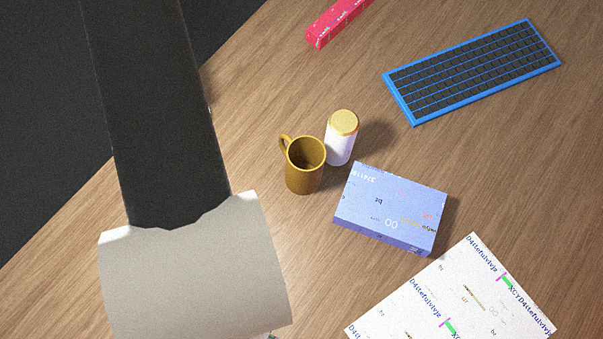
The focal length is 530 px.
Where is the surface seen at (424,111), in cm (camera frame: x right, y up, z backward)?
(24.0, 11.2, -104.0)

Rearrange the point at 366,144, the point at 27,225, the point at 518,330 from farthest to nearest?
the point at 27,225
the point at 366,144
the point at 518,330

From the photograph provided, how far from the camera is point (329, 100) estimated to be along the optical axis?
3.476 feet

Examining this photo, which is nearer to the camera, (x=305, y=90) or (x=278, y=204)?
(x=278, y=204)

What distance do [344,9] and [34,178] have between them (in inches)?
52.43

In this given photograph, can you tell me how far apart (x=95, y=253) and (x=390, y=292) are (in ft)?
1.683

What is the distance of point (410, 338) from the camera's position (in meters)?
0.887

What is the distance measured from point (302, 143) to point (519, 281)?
450 mm

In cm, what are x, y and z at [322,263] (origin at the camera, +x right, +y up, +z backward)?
(3.6, -16.4, -93.0)

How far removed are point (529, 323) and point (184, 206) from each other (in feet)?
2.745

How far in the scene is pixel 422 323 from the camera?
898 millimetres

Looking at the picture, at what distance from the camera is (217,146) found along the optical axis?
0.268 metres

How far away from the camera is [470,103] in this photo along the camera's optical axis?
1069 mm

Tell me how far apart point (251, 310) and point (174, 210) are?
0.182 ft

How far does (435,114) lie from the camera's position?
3.419 feet

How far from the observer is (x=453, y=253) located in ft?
3.111

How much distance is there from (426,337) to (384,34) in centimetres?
61.6

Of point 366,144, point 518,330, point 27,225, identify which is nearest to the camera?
point 518,330

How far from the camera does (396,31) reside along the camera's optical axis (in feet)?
3.718

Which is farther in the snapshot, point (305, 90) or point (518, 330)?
point (305, 90)

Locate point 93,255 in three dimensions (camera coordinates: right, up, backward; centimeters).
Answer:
(-35.7, -14.9, -91.6)

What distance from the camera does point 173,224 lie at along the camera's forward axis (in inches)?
9.25
